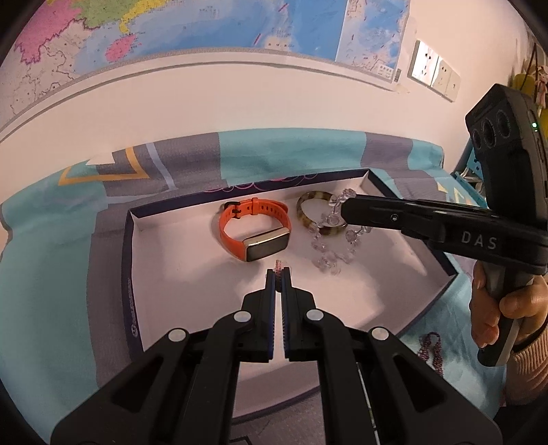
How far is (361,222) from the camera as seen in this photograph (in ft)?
0.445

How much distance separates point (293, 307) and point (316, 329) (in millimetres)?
15

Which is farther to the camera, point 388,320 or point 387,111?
point 387,111

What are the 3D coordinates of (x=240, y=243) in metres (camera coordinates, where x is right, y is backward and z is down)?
(-0.028, -0.165, 0.018)

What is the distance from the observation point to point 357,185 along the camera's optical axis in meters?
0.281

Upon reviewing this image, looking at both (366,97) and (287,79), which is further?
(366,97)

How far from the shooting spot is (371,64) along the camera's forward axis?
0.789 ft

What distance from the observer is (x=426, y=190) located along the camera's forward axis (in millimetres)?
318

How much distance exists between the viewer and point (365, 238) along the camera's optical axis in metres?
0.219

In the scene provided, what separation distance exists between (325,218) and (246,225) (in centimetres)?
8.7

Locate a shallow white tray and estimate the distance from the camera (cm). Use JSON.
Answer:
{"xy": [165, 260], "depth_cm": 16.6}

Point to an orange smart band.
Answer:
[255, 231]

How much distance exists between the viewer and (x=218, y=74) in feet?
0.647

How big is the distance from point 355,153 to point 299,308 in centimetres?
32.9

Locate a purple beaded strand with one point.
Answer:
(436, 349)

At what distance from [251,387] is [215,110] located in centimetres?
28.7

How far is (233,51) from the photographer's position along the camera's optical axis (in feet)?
0.593

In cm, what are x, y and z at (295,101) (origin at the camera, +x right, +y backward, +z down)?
(2.8, -26.0, -16.7)

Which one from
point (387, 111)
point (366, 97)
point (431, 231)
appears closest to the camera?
point (431, 231)

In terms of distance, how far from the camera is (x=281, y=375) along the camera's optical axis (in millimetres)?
120

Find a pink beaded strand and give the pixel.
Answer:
[279,267]

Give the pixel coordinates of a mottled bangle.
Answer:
(310, 213)
